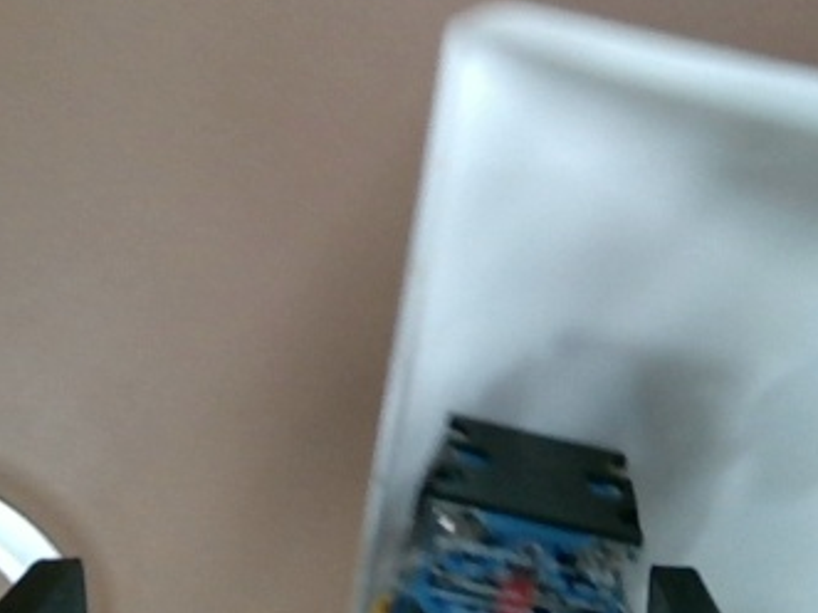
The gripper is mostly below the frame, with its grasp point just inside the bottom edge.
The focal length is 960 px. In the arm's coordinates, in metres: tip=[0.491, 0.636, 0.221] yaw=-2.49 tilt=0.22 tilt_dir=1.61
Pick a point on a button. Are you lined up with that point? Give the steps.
Button: pixel (505, 594)
Where the gripper would land: (400, 500)
Error right in the image ≈ 0.022 m
Error up in the image ≈ 0.001 m
Image right, in the arm's axes = (cos(yaw), sin(yaw)) = (cos(-2.49), sin(-2.49)) = (-0.795, -0.606)
Image up, in the arm's axes = (-sin(yaw), cos(yaw)) = (0.606, -0.795)
Move = error right × image right + error up × image up = 0.022 × (-0.795, -0.606) + 0.001 × (0.606, -0.795) = (-0.017, -0.014) m
Goal = tip + move = (0.491, 0.636) + (-0.017, -0.014) = (0.474, 0.622) m
Length of the move = √((-0.017)² + (-0.014)²) = 0.022 m
Lined up (within 0.02 m)? 0.022 ≥ 0.02, so no
